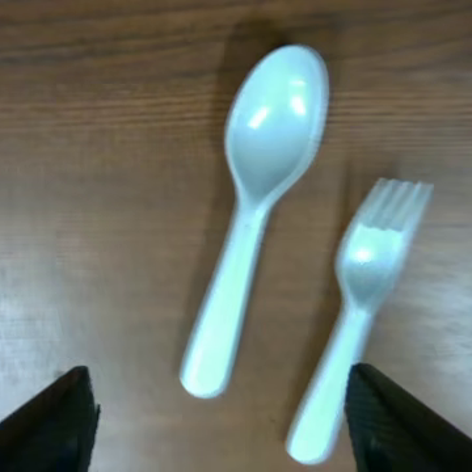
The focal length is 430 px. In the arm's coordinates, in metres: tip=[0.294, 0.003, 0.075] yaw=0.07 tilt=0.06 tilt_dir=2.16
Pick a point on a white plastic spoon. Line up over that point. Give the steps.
White plastic spoon: pixel (278, 112)
Where the gripper would land: (230, 236)
Gap right in the image ~ 0.017 m
Gap up in the image ~ 0.051 m
Image right, in the arm's axes = (cos(yaw), sin(yaw)) = (cos(0.07), sin(0.07)) = (0.998, 0.070)
Image up, in the arm's axes = (-sin(yaw), cos(yaw)) = (-0.070, 0.998)
Move = gap right * image right + gap up * image up = 0.017 * (0.998, 0.070) + 0.051 * (-0.070, 0.998) = (0.013, 0.052) m
Goal = tip + move = (0.294, 0.003) + (0.013, 0.052) = (0.307, 0.055) m
Distance to move = sqrt(0.013**2 + 0.052**2) = 0.054 m
Already lined up (within 0.02 m)? 0.054 >= 0.02, so no
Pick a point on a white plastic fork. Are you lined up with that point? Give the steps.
White plastic fork: pixel (388, 215)
Where the gripper would land: (230, 236)
Gap right in the image ~ 0.063 m
Gap up in the image ~ 0.011 m
Image right, in the arm's axes = (cos(yaw), sin(yaw)) = (cos(0.07), sin(0.07)) = (0.998, 0.070)
Image up, in the arm's axes = (-sin(yaw), cos(yaw)) = (-0.070, 0.998)
Move = gap right * image right + gap up * image up = 0.063 * (0.998, 0.070) + 0.011 * (-0.070, 0.998) = (0.062, 0.015) m
Goal = tip + move = (0.294, 0.003) + (0.062, 0.015) = (0.356, 0.018) m
Distance to move = sqrt(0.062**2 + 0.015**2) = 0.064 m
Lined up (within 0.02 m)? 0.064 >= 0.02, so no
